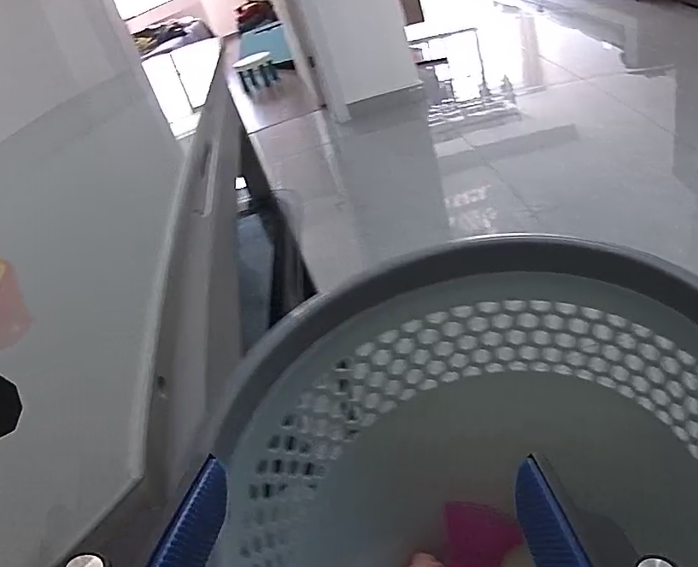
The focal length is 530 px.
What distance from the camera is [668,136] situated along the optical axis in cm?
167.5

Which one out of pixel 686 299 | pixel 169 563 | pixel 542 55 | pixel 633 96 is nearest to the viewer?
pixel 169 563

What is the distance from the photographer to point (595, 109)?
195.2 centimetres

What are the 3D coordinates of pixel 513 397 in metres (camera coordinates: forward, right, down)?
(0.306, 0.101, 0.069)

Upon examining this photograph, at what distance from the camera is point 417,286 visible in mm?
276

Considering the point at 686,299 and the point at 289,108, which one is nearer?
the point at 686,299

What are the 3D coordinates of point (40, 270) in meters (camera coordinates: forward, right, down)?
(0.364, -0.243, -0.017)

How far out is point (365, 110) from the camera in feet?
7.98

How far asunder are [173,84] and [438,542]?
27.95 inches

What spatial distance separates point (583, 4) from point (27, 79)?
12.338 ft

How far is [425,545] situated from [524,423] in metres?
0.14

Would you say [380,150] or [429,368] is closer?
[429,368]

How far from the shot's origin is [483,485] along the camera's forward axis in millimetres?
345

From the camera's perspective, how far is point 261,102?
307.9 centimetres

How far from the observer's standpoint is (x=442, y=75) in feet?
8.69

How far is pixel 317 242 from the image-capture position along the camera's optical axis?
1670mm

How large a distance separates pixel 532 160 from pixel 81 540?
1.81 meters

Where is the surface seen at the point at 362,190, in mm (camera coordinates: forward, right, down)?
(1857, 47, -331)

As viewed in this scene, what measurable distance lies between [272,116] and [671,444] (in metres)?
2.82

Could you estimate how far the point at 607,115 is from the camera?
74.36 inches

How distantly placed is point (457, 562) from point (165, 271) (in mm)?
297

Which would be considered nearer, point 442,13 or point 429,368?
point 429,368

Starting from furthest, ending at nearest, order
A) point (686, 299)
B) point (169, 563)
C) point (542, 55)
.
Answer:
point (542, 55)
point (686, 299)
point (169, 563)
